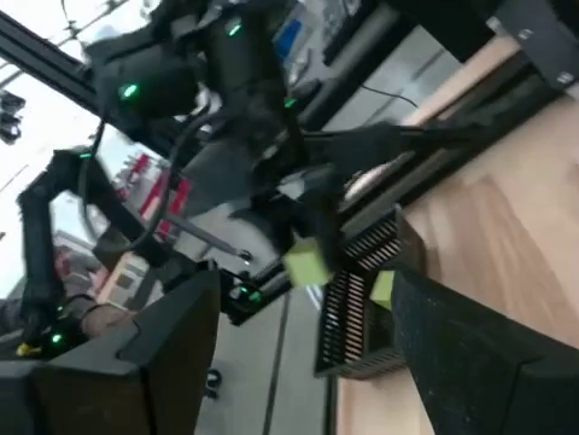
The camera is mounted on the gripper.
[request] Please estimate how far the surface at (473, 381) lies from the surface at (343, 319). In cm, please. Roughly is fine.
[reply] Around 35 cm.
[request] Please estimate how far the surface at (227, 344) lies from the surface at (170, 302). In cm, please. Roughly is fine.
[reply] Around 299 cm.
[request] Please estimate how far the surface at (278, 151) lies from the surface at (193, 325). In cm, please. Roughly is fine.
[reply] Around 21 cm.
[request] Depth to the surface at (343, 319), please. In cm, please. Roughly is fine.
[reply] About 41 cm from the camera.
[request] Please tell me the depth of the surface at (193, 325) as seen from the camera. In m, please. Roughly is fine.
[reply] I'd say 0.08 m.
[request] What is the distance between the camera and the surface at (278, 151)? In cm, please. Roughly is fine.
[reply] About 28 cm.
